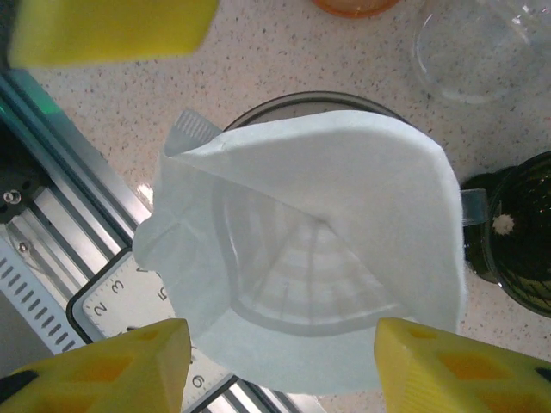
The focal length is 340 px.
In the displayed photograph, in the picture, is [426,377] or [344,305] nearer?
[426,377]

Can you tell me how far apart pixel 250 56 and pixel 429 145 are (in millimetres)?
248

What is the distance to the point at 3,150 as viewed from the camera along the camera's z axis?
32.3 cm

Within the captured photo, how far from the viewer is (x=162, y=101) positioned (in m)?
0.315

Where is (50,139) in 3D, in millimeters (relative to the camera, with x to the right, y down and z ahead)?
(-225, -70, 331)

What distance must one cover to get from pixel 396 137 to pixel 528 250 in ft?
0.796

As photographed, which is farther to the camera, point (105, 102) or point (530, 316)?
point (105, 102)

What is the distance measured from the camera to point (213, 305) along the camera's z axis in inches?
5.22

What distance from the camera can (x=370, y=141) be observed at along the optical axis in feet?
0.336

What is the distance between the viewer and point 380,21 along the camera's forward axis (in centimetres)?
28.9

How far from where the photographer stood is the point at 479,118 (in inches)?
11.11

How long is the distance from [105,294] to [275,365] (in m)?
0.228

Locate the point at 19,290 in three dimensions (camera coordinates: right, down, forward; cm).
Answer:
(-26.0, 8.1, 33.7)

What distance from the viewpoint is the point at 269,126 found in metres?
0.104

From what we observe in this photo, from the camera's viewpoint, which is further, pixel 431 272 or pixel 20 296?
pixel 20 296

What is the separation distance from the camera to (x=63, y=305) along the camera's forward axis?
1.087 feet

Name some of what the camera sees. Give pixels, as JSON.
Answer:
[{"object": "paper filter", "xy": [362, 172]}, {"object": "clear glass jug", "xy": [469, 52]}]

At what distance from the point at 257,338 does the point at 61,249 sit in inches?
11.29
